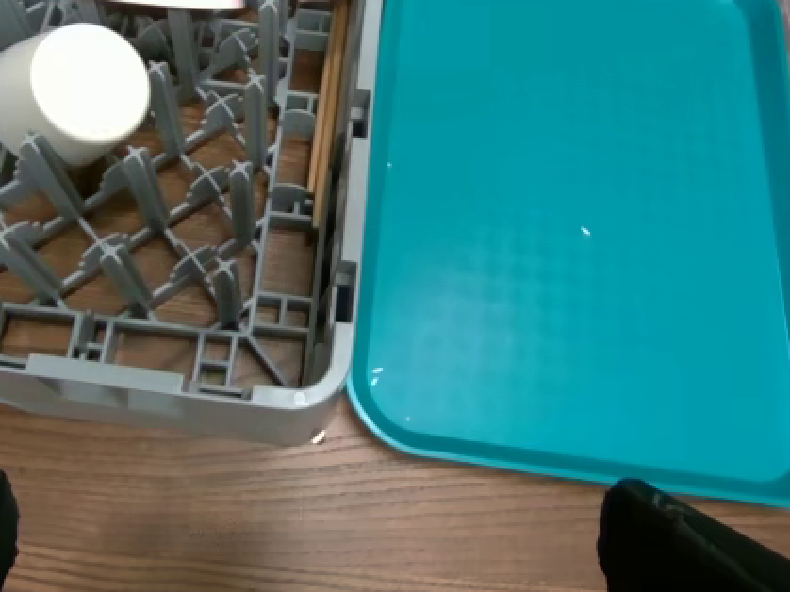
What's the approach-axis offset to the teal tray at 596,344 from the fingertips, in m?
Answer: The teal tray at 596,344: 0.256 meters.
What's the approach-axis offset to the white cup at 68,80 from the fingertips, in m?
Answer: The white cup at 68,80: 0.227 meters.
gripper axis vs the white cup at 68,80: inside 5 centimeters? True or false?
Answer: false
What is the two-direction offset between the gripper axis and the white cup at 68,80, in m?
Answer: The sideways and vertical offset from the gripper's axis to the white cup at 68,80 is 0.113 meters to the left and 0.034 meters up.
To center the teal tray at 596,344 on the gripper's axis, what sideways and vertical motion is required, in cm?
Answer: It's 17.8 centimeters to the right and 12.7 centimeters down.
